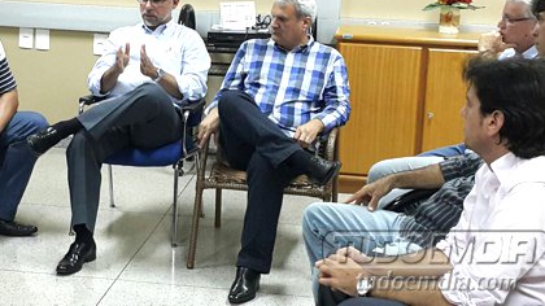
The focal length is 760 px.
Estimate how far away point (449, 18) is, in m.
4.49
